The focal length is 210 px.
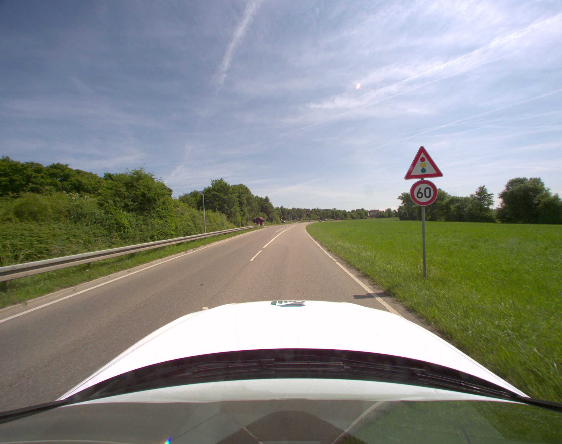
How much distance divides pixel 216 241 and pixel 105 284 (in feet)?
37.3

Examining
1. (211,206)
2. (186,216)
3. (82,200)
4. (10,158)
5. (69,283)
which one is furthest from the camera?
(211,206)

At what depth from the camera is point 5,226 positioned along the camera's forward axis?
862cm

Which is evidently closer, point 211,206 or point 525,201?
point 211,206

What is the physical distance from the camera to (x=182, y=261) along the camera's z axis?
8.43m

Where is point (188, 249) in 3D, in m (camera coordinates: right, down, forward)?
(-5.43, 1.61, 11.80)

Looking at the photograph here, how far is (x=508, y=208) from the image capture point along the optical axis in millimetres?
64368

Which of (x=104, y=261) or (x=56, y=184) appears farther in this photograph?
(x=56, y=184)

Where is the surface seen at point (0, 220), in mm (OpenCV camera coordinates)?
(-11799, -11, 8713)

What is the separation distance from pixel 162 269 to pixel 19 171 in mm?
16297

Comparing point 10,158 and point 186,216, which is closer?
point 10,158

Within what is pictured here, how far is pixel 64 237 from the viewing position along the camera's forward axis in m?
10.1

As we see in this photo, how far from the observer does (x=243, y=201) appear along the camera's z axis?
56.9m

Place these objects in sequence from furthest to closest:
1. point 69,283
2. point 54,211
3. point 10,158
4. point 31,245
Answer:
point 10,158 > point 54,211 > point 31,245 > point 69,283

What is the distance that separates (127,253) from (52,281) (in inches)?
108

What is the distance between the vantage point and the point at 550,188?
58287 mm

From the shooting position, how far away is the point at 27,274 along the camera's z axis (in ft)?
15.6

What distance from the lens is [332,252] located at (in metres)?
10.1

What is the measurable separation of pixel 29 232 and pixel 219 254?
7838mm

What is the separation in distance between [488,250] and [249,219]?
55238 mm

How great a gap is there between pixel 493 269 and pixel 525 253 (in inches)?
134

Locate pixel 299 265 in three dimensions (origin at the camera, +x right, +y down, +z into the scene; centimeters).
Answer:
(51, 151, 714)

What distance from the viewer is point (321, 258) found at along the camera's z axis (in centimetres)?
847
